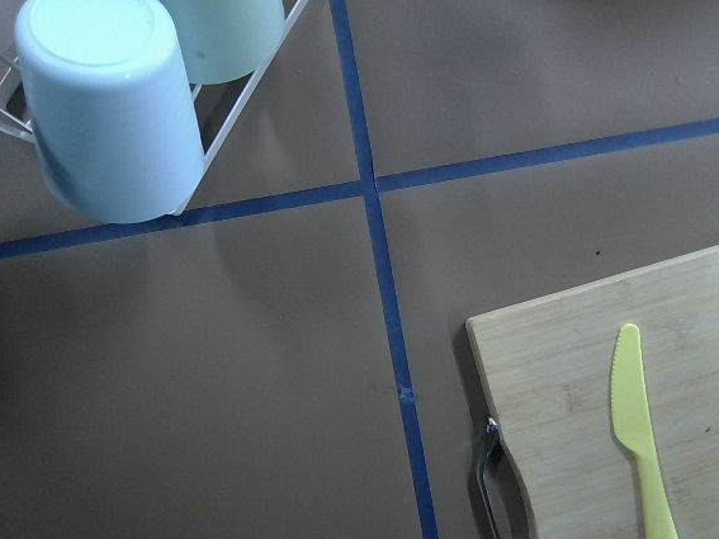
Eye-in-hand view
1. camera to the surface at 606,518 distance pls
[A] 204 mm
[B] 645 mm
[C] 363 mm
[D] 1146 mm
[C] 363 mm
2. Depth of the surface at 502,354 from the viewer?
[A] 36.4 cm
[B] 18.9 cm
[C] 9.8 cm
[A] 36.4 cm
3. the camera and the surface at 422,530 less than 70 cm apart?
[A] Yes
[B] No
[A] Yes
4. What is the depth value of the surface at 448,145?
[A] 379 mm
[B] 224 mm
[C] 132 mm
[A] 379 mm
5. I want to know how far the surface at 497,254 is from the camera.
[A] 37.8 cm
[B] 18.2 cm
[A] 37.8 cm
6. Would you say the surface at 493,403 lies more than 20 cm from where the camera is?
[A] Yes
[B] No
[A] Yes
